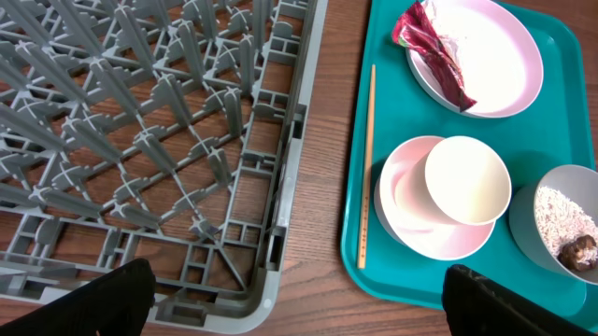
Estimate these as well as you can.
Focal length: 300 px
Prompt: is the grey bowl at (572, 178) on the left or right of the robot's hand in this shot?
Response: Right.

Prompt: The tray at (540, 139) left of gripper? Return a boolean.
Response: False

Prompt: If the gripper moves 20 in straight forward, do its fingertips overshoot the position level with the grey bowl at (572, 178)? Return a boolean.
Response: True

